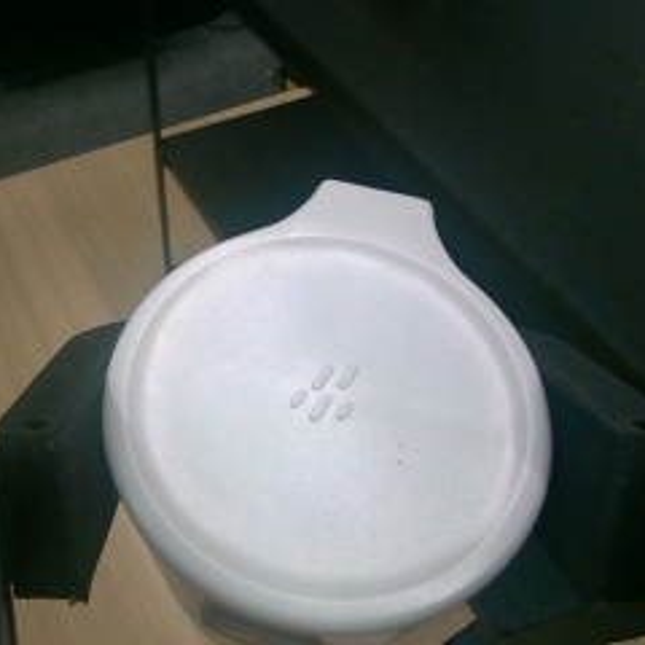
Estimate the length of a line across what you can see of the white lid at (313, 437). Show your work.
Real size ≈ 5.9 cm
Edges: (143, 533), (511, 327)
Apparent size = √((511 - 143)² + (533 - 327)²) = 422 px
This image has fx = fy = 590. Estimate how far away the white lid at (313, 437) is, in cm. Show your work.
Distance from the camera = focal length × real size / apparent size = 590 × 5.9 / 422 = 8.2 cm
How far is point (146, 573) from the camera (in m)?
0.465
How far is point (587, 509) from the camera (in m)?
0.075
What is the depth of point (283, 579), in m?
0.067
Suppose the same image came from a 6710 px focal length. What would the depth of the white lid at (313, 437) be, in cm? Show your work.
Distance from the camera = focal length × real size / apparent size = 6710 × 5.9 / 422 = 93.8 cm
